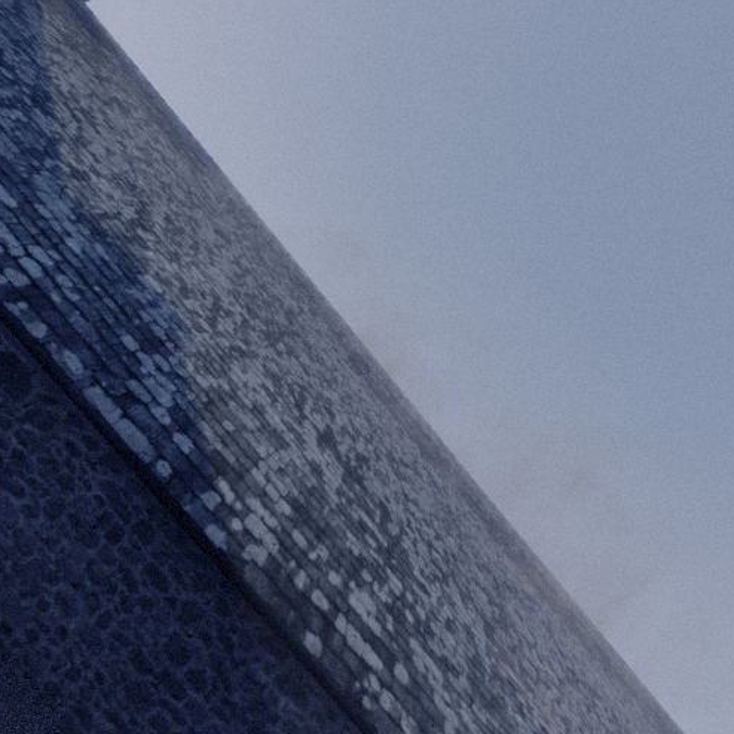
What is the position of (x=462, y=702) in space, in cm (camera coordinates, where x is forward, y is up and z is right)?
(857, -589, 168)

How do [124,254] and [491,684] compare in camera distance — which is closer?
[124,254]

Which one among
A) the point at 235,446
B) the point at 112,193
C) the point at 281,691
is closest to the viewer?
the point at 281,691

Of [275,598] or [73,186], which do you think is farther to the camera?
[73,186]

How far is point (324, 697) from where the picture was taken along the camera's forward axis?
678cm

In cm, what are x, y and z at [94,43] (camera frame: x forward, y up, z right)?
(1260, 881, -744)

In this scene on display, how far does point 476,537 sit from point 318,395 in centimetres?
638

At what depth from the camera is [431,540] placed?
1126 centimetres

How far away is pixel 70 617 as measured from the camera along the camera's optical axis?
594cm

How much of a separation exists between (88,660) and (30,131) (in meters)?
8.69

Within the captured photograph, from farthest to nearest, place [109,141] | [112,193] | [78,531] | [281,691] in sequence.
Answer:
[109,141]
[112,193]
[281,691]
[78,531]

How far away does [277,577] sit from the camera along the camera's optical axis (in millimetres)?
6934

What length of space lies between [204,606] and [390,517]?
4.71m

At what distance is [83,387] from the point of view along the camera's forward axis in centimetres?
626

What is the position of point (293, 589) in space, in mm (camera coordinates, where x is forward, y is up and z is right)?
(7044, -3240, -1086)

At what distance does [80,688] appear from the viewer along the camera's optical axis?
231 inches

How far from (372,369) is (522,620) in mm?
7801

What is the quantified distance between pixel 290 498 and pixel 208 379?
8.16 ft

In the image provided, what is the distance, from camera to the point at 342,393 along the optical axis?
12112 mm

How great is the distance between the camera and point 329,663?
6748mm

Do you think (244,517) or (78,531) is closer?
(78,531)

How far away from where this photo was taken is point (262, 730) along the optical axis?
21.1ft

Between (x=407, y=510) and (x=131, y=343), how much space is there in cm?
704
